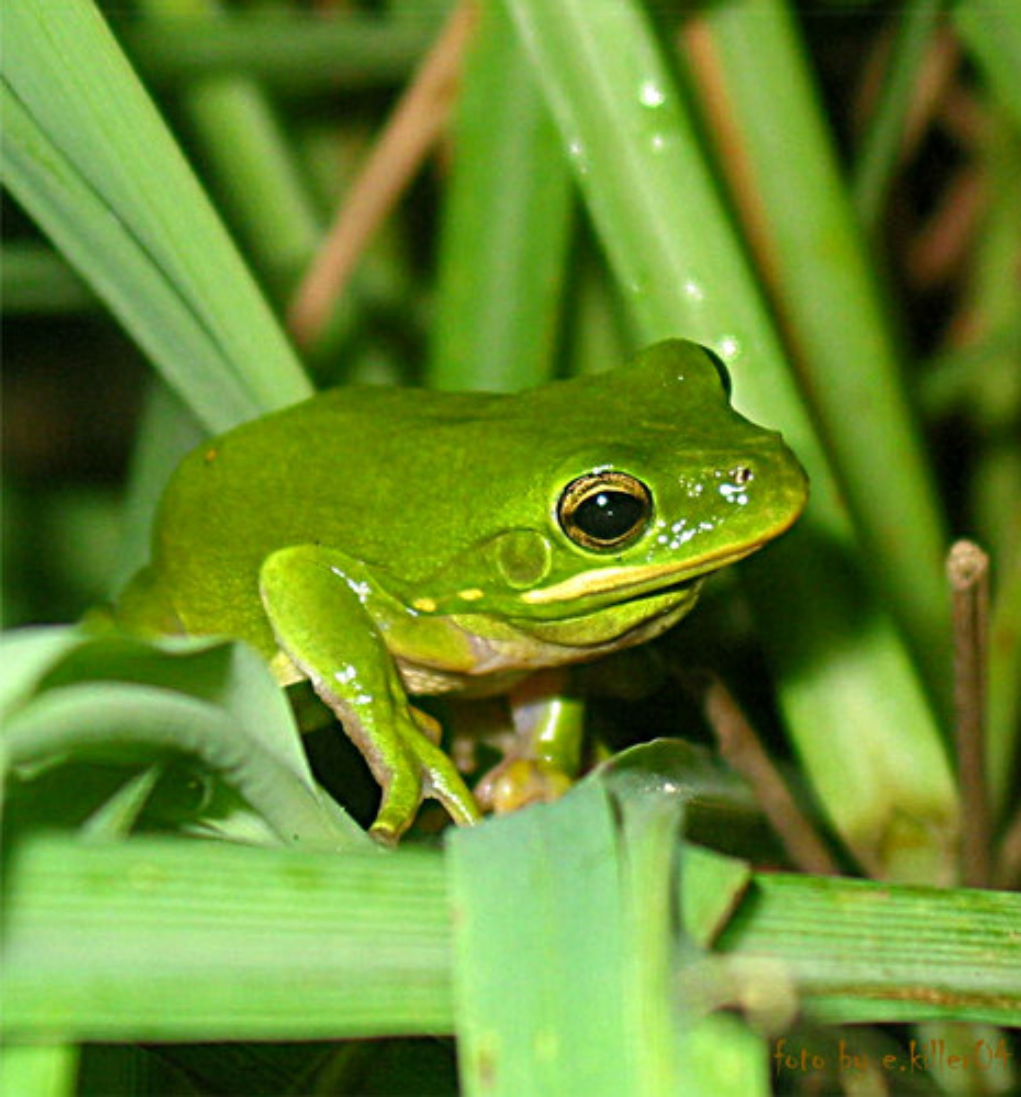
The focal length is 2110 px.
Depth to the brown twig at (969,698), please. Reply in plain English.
136 mm.
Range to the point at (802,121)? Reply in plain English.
161 mm, roughly.
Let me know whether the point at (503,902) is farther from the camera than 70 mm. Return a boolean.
True
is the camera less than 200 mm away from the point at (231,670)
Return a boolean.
True
